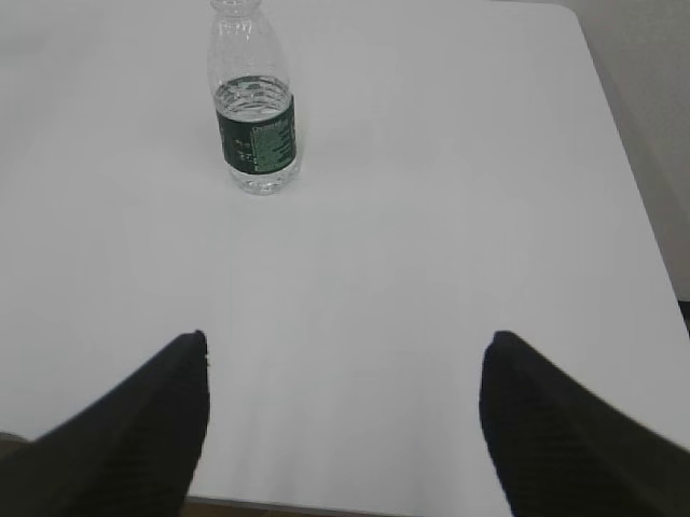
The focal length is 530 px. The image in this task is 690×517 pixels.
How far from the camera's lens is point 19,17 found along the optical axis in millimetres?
602

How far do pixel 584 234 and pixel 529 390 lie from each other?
1.256 feet

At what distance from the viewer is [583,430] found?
0.08m

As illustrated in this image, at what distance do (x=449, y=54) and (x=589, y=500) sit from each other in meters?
0.57

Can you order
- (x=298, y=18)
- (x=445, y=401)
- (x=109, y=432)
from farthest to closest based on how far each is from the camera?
(x=298, y=18)
(x=445, y=401)
(x=109, y=432)

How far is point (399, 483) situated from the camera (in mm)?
317

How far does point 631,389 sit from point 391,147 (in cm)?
27.6

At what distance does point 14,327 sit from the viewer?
37.1 cm

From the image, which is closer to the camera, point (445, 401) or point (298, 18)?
point (445, 401)

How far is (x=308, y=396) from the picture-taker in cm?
34.7

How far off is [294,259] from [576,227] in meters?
0.23

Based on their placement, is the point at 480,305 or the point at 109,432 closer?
the point at 109,432

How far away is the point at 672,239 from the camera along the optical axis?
91.7cm

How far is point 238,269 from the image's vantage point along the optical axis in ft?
1.33

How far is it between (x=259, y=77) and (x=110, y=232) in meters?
0.17

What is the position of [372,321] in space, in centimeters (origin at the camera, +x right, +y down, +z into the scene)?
(1.8, 6.0, 38.2)

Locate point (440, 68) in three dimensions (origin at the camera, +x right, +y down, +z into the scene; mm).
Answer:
(100, -185, 573)

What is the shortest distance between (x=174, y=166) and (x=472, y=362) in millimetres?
302

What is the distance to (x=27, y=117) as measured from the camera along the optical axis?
0.50 meters

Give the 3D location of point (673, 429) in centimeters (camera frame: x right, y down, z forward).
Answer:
(20.9, 12.2, 34.2)

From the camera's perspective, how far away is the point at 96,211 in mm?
436

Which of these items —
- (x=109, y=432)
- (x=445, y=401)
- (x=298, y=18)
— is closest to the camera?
(x=109, y=432)
